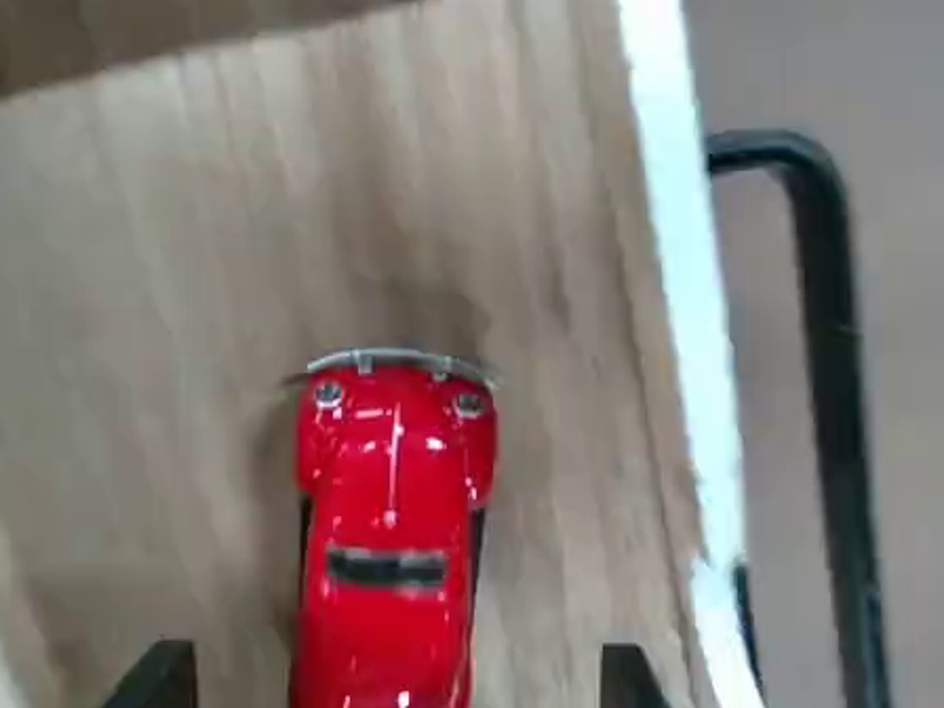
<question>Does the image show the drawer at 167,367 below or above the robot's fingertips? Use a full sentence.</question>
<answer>The drawer at 167,367 appears above the robot's fingertips in the image.</answer>
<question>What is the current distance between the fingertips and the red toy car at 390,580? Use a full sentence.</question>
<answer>From the fingertips, the distance to the red toy car at 390,580 comes to 1.6 centimeters.</answer>
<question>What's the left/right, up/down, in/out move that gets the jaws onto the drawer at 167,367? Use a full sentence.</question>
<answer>Reaching the drawer at 167,367 means the fingers travel 5.8 centimeters left, 5.4 centimeters up and 4.3 centimeters forward.</answer>
